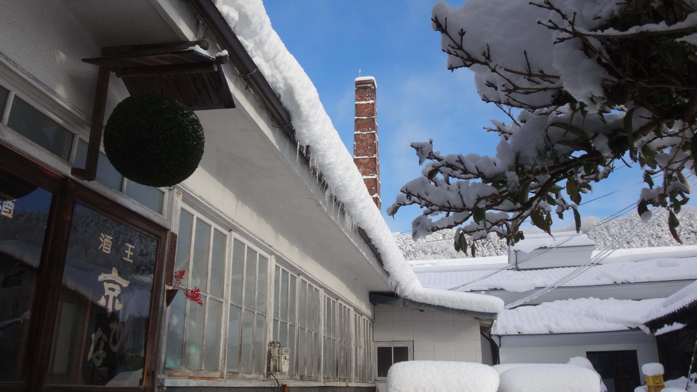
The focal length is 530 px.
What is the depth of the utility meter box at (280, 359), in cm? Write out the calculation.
Endpoints: (279, 346), (279, 372)
True span ≈ 25.5 cm
Span in the image = 372 - 346 = 26 px
Distance = focal length × true span / span in the image = 530 × 25.5 / 26 = 519.8 cm
